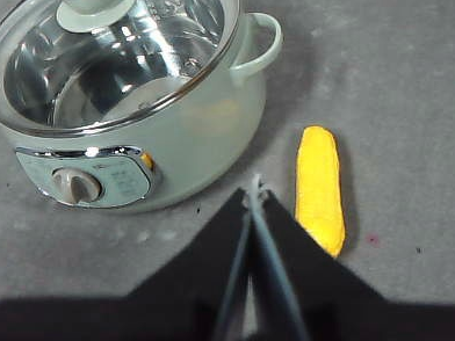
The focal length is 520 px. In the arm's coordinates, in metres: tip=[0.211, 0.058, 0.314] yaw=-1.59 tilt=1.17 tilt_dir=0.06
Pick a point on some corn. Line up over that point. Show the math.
Corn: at (319, 187)
Spot straight below the gripper: below the image
Gap right in the image ≈ 0.009 m
Gap up in the image ≈ 0.189 m
Image right, in the arm's axes = (cos(yaw), sin(yaw)) = (cos(-1.59), sin(-1.59)) = (-0.019, -1.000)
Image up, in the arm's axes = (-sin(yaw), cos(yaw)) = (1.000, -0.019)
Move = gap right × image right + gap up × image up = 0.009 × (-0.019, -1.000) + 0.189 × (1.000, -0.019) = (0.189, -0.013) m
New position = tip + move = (0.211, 0.058) + (0.189, -0.013) = (0.400, 0.045) m
Length of the move = √(0.189² + (-0.013)²) = 0.189 m
Lined up before the move (within 0.02 m)? 0.189 ≥ 0.02, so no
